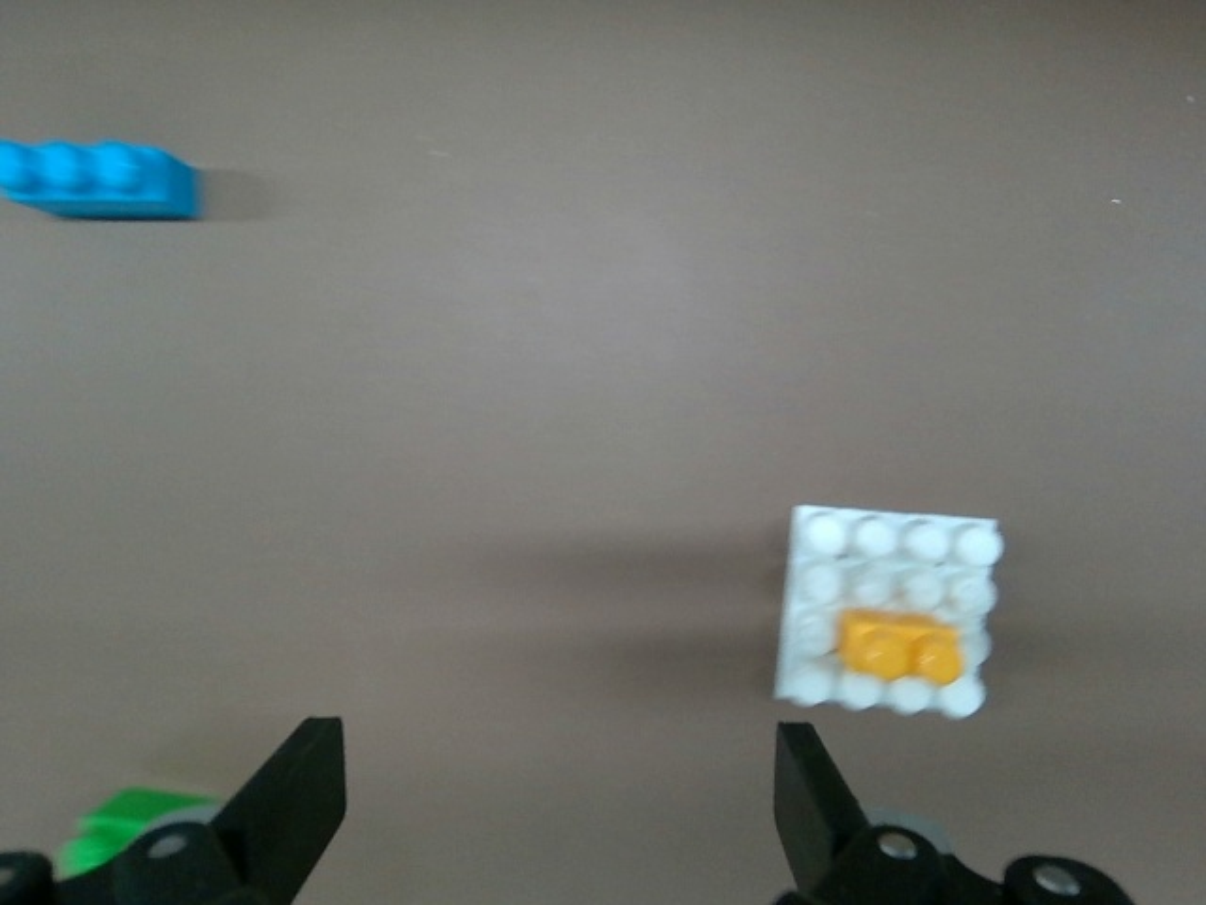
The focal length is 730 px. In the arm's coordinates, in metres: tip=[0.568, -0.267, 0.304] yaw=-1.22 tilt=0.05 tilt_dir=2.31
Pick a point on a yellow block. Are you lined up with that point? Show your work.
Yellow block: at (890, 645)
Spot straight below the gripper: (615, 504)
Error right in the image ≈ 0.162 m
Error up in the image ≈ -0.077 m
Image right, in the arm's axes = (cos(yaw), sin(yaw)) = (cos(-1.22), sin(-1.22)) = (0.344, -0.939)
Image up, in the arm's axes = (-sin(yaw), cos(yaw)) = (0.939, 0.344)
Move = error right * image right + error up * image up = 0.162 * (0.344, -0.939) + (-0.077) * (0.939, 0.344) = (-0.017, -0.179) m
Target = tip + move = (0.568, -0.267) + (-0.017, -0.179) = (0.551, -0.446) m
Distance to move = sqrt((-0.017)^2 + (-0.179)^2) = 0.180 m
Lined up (within 0.02 m)? 0.180 >= 0.02, so no
